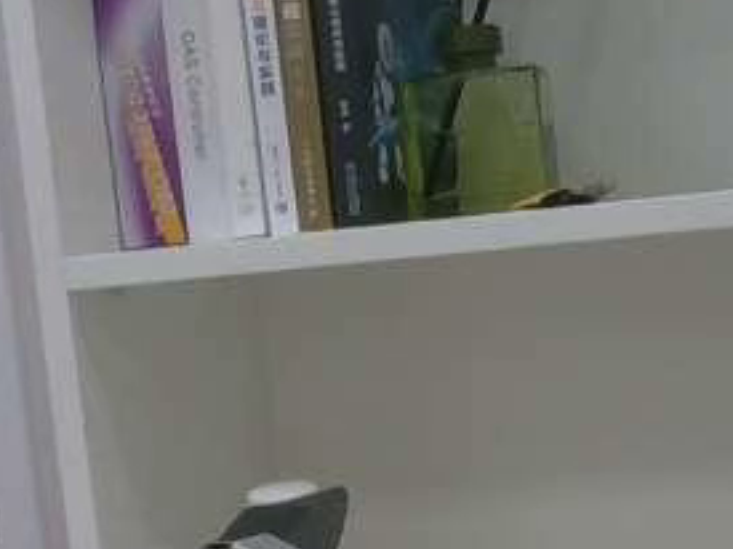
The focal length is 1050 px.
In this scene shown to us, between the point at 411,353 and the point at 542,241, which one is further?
the point at 411,353

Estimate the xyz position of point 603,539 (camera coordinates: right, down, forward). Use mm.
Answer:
(174, 196, 757)

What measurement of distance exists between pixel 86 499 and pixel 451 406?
282 mm

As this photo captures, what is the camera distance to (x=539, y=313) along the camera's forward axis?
2.491ft

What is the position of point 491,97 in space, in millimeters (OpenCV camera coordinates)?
(76, -107, 630)

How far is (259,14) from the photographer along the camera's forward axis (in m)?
0.609

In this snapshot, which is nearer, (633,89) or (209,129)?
(209,129)

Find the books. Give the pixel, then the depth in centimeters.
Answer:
(262, 6), 60.8 centimeters

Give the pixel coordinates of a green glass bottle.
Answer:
[473,129]

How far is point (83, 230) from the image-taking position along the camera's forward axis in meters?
0.620

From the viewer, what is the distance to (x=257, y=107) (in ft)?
2.014

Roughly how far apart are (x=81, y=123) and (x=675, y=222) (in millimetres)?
341

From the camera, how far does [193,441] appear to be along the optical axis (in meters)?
0.712

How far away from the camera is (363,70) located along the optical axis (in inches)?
23.66

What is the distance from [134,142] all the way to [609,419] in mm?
375

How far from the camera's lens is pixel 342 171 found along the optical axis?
60.0 cm

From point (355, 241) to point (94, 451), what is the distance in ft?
0.635

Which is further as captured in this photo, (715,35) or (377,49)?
(715,35)

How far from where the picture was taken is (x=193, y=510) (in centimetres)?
70.4
